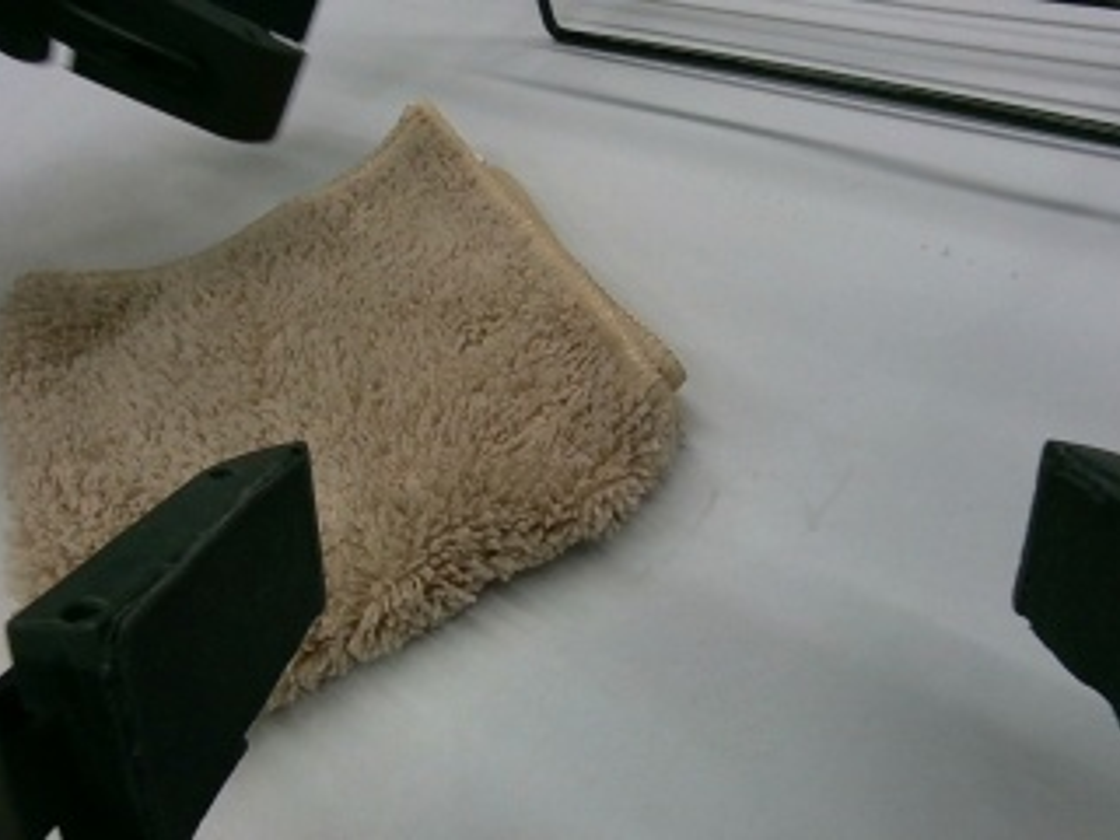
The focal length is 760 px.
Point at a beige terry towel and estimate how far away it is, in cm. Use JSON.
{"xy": [390, 330], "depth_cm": 16.7}
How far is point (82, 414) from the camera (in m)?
0.166
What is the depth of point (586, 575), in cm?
14.0
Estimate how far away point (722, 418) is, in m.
0.156
